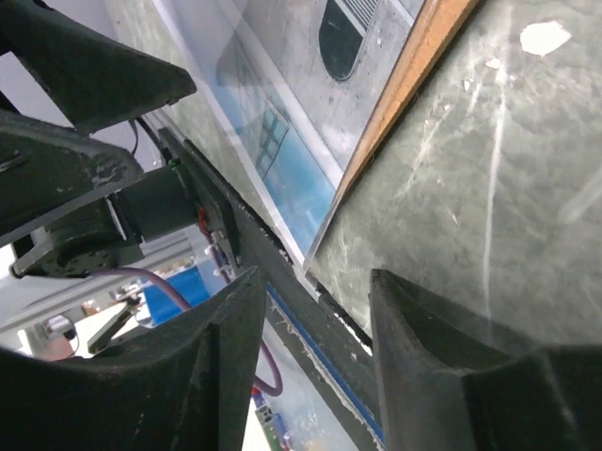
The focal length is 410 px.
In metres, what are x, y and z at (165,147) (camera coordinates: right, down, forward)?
(-0.140, -0.081, 0.435)

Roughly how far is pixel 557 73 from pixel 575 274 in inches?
1.48

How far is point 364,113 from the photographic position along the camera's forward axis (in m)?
0.107

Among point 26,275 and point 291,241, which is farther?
point 26,275

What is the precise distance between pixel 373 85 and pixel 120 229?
1.044 ft

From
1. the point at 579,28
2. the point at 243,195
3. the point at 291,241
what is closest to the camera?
the point at 579,28

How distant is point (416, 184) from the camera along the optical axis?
4.25 inches

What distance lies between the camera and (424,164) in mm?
101

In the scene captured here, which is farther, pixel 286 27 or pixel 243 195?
pixel 243 195

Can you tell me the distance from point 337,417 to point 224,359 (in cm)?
21.9

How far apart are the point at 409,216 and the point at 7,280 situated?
1.150ft

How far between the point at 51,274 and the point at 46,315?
1.351 feet

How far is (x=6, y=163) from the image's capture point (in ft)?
0.494

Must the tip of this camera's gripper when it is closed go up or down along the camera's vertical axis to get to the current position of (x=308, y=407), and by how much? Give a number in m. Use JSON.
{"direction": "down", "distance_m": 0.143}

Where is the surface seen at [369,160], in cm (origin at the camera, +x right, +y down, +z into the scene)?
(2.1, -2.0, 12.3)

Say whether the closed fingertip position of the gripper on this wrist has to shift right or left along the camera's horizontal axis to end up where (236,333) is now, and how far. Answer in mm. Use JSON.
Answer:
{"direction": "left", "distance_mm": 22}

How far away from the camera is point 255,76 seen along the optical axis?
164 millimetres

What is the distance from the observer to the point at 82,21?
544 millimetres

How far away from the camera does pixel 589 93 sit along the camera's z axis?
0.059 m

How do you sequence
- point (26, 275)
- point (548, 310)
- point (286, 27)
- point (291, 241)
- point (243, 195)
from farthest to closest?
1. point (26, 275)
2. point (243, 195)
3. point (291, 241)
4. point (286, 27)
5. point (548, 310)

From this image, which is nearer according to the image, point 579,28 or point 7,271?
point 579,28

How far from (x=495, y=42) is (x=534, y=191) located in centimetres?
2.9

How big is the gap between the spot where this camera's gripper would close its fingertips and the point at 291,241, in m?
0.056

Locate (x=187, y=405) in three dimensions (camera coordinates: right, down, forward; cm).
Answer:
(-1.9, 3.0, 7.0)

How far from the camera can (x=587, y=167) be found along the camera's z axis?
0.211 ft

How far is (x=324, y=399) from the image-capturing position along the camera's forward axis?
291mm

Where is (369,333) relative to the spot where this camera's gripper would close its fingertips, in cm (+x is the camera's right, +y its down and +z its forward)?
(2.4, 3.0, 3.0)
